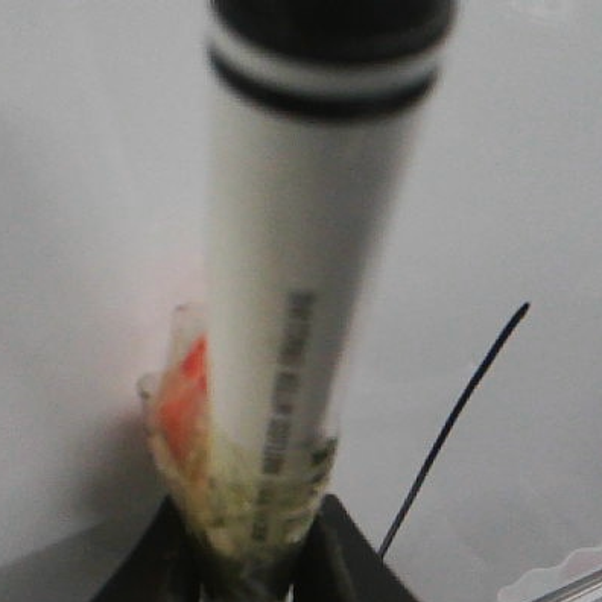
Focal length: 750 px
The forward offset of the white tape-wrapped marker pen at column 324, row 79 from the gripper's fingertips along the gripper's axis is 1.0cm.
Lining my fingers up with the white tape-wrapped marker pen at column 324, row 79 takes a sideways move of 1.0cm to the right.
